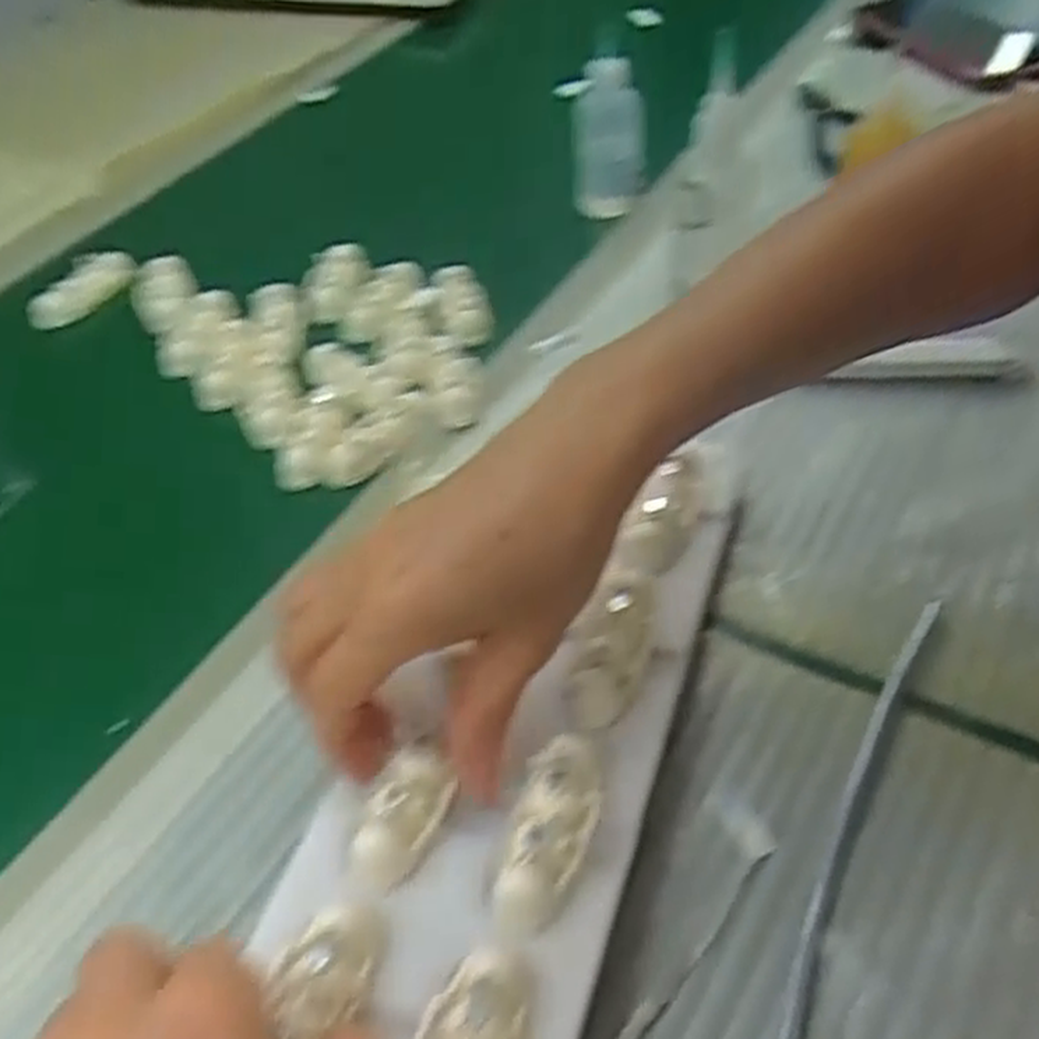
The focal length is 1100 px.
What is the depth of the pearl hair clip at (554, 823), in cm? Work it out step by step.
Edges: (581, 735), (517, 937)
True size ~ 6.5 cm
Size in pixels = sqrt((581 - 517)**2 + (937 - 735)**2) = 212 px
Distance from the camera = focal length * true size / size in pixels = 1100 * 6.5 / 212 = 33.7 cm
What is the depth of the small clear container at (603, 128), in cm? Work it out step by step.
Edges: (609, 56), (608, 219)
True size ~ 9.7 cm
Size in pixels = sqrt((609 - 608)**2 + (219 - 56)**2) = 163 px
Distance from the camera = focal length * true size / size in pixels = 1100 * 9.7 / 163 = 65.5 cm
